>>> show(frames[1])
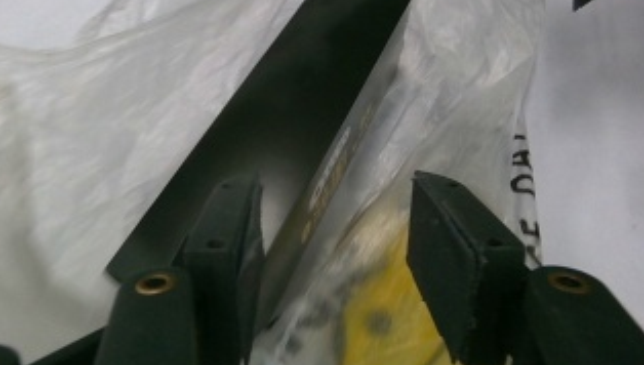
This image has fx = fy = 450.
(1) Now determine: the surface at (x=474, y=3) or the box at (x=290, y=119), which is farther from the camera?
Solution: the surface at (x=474, y=3)
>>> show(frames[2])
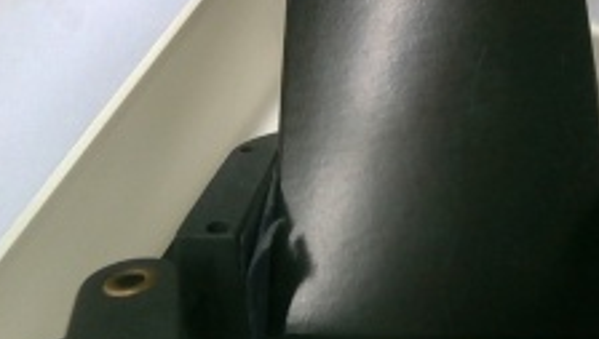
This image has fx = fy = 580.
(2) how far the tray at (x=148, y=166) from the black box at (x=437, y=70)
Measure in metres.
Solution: about 0.173 m
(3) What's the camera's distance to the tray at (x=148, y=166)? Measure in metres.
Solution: about 0.241 m
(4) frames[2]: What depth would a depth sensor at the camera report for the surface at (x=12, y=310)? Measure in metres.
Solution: about 0.211 m
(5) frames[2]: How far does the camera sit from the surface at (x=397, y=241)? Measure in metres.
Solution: about 0.084 m
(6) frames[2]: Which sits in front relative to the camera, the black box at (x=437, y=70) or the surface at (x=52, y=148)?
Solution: the black box at (x=437, y=70)
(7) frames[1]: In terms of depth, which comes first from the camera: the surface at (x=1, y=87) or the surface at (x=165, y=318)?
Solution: the surface at (x=165, y=318)
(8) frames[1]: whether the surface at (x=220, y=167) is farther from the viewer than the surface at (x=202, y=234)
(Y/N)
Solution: Y
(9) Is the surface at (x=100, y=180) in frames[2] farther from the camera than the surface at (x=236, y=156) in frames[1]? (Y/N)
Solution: Y
